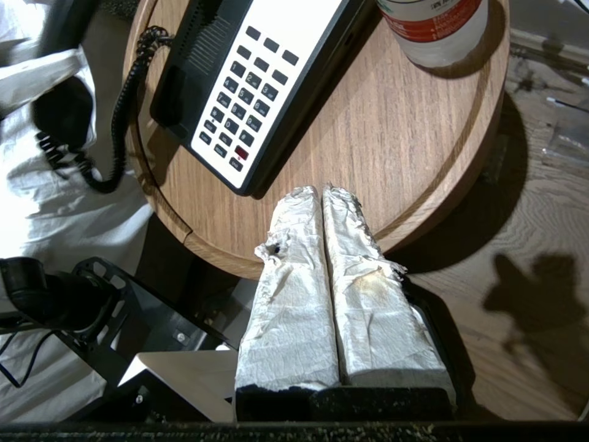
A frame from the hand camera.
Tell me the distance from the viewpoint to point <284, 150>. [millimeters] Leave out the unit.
381

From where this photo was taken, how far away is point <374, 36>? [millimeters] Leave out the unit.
338

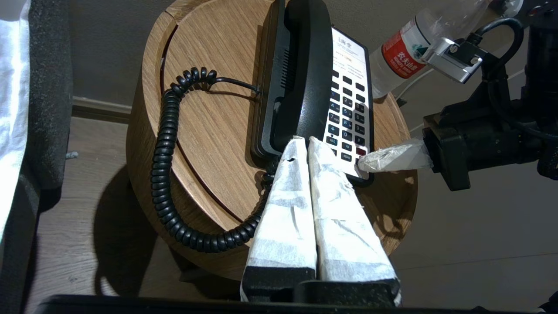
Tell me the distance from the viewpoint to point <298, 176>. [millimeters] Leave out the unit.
103

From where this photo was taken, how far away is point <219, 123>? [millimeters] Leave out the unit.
287

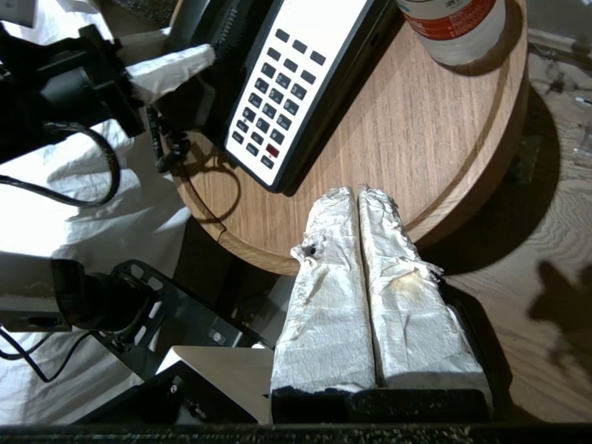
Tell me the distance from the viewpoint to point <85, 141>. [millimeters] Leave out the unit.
600

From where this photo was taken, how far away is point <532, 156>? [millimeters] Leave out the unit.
780

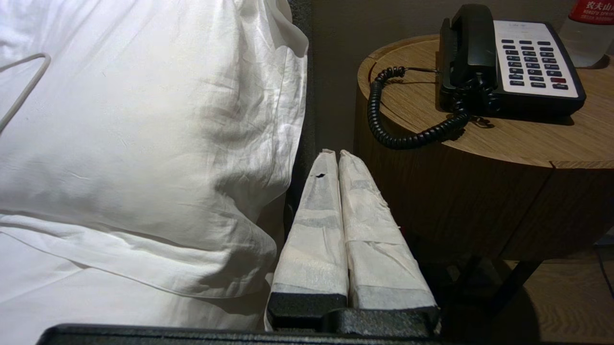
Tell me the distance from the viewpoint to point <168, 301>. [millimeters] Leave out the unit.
241

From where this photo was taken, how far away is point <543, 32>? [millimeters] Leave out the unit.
446

